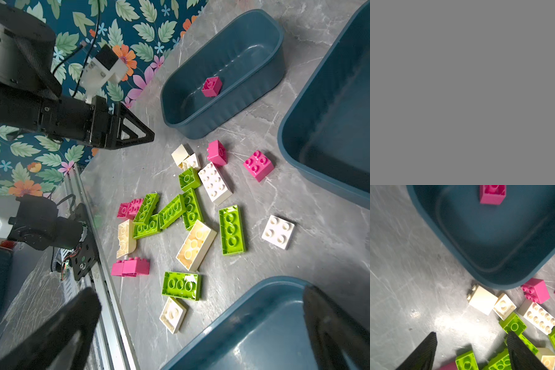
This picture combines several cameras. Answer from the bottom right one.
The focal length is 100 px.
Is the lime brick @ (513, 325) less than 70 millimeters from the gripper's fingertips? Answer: Nope.
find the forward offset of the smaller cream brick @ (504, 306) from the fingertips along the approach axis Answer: It's 7.8 centimeters.
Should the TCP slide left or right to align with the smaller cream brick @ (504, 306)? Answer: Right, as far as I can tell.
